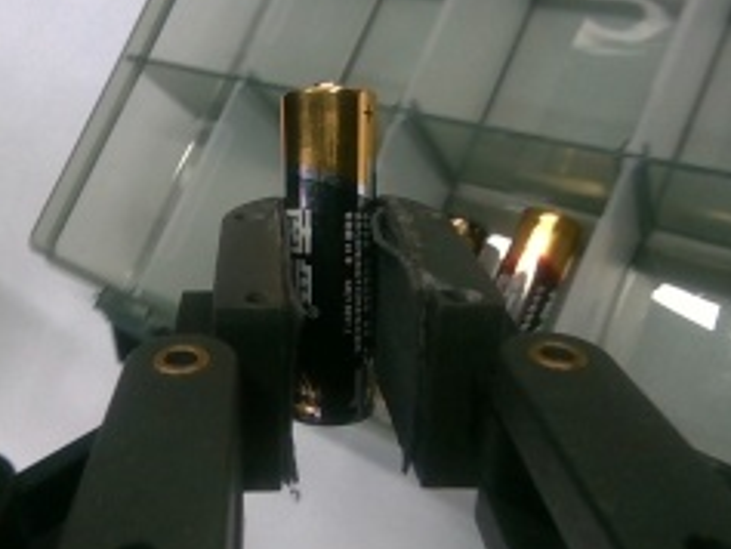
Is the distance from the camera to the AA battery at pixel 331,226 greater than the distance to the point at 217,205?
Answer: Nope
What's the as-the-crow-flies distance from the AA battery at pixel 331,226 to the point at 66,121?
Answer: 21.7 centimeters
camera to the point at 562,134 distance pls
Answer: 17.7 centimeters
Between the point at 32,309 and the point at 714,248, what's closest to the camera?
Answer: The point at 714,248
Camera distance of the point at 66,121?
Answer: 25.9 centimeters
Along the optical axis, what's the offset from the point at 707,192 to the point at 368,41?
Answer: 8.0 centimeters
